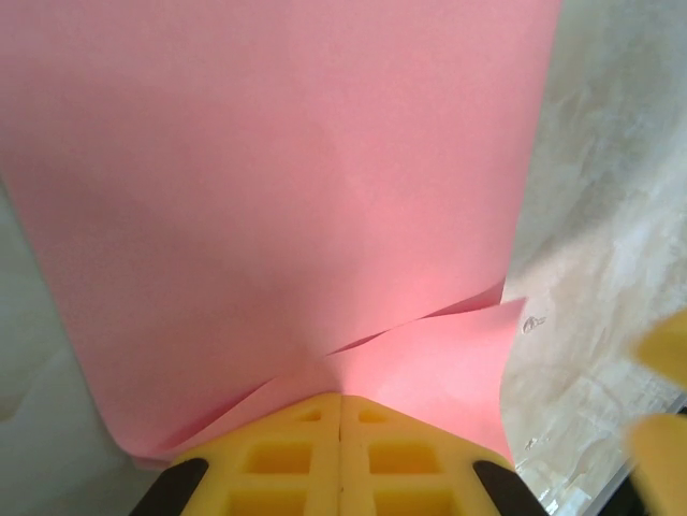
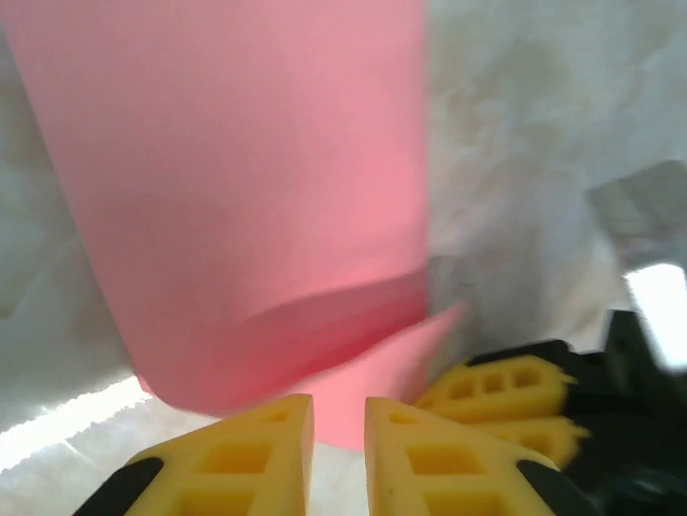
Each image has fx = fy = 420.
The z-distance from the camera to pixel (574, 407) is 12.8 cm.
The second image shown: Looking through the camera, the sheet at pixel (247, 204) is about 10.7 cm away.
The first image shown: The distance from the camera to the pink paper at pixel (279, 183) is 6.7 cm.
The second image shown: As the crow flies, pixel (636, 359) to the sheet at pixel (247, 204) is 12.1 cm.
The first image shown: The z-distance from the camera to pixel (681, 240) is 21.6 cm.
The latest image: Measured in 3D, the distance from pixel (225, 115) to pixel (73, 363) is 6.6 cm.
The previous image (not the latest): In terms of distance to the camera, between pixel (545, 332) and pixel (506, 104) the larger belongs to pixel (545, 332).
